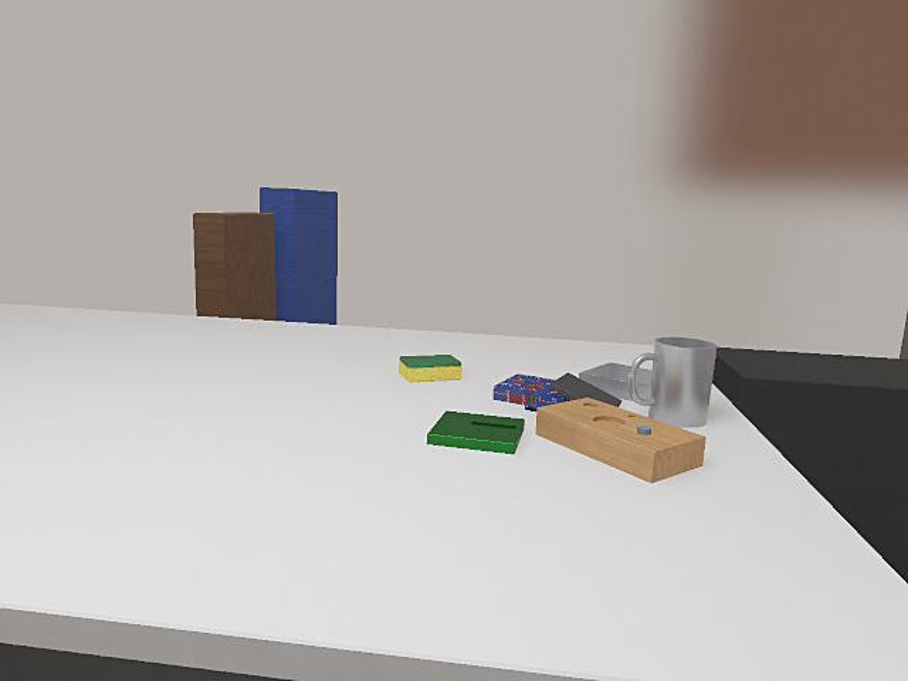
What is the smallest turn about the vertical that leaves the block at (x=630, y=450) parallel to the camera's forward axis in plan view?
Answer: 37°
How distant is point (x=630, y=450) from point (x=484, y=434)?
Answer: 16.4cm
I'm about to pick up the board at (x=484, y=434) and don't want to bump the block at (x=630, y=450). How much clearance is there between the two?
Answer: 1.5cm
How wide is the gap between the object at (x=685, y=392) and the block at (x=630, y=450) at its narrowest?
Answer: 5.3cm
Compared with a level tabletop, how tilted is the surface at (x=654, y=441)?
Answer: 1°
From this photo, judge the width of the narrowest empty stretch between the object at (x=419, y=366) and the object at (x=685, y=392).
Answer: 27.5cm
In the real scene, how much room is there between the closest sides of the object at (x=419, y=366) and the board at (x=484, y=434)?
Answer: 18.2cm
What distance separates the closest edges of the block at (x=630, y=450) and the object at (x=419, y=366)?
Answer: 24.8cm
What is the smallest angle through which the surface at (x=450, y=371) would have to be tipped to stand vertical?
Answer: 2°
